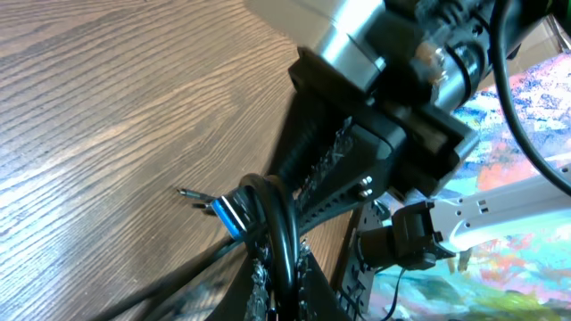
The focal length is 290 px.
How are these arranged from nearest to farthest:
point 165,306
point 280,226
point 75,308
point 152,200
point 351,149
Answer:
point 280,226
point 351,149
point 75,308
point 165,306
point 152,200

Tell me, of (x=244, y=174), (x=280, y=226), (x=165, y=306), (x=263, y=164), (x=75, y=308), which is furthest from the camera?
(x=263, y=164)

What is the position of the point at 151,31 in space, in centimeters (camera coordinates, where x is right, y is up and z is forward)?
(-18.5, 17.8, 39.4)

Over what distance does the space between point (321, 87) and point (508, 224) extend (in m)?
0.326

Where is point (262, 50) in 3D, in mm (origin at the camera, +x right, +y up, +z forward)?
(-47, 219, 573)

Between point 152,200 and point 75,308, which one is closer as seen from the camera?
point 75,308

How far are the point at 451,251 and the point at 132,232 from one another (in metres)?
0.389

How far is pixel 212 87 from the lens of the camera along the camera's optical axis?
436 millimetres

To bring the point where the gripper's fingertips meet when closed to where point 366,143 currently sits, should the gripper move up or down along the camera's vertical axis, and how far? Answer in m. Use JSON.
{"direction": "up", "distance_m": 0.041}

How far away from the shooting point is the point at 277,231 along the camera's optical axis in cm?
8.9

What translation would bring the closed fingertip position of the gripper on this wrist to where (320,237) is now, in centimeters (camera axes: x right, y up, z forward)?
(5.8, -9.3, 38.4)

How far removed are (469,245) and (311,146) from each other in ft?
1.121

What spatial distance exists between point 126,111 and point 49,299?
0.194m

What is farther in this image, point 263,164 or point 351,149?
point 263,164

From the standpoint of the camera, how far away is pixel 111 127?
308 mm

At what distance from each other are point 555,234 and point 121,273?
4.102 feet

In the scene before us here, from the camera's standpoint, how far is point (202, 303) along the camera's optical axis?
0.304 meters

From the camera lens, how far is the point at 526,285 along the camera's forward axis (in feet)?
3.569

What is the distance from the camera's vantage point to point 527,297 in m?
1.116

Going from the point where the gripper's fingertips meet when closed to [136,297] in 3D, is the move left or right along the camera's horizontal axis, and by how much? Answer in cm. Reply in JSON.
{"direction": "left", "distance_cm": 13.7}

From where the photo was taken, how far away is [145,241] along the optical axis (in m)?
0.289

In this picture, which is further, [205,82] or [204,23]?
[204,23]

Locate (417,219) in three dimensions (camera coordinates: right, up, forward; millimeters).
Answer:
(184, -83, 407)

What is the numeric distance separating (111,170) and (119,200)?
3.2 cm

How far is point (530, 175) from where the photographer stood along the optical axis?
855mm

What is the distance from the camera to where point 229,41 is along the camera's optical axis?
510 mm

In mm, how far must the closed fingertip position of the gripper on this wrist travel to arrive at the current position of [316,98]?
79
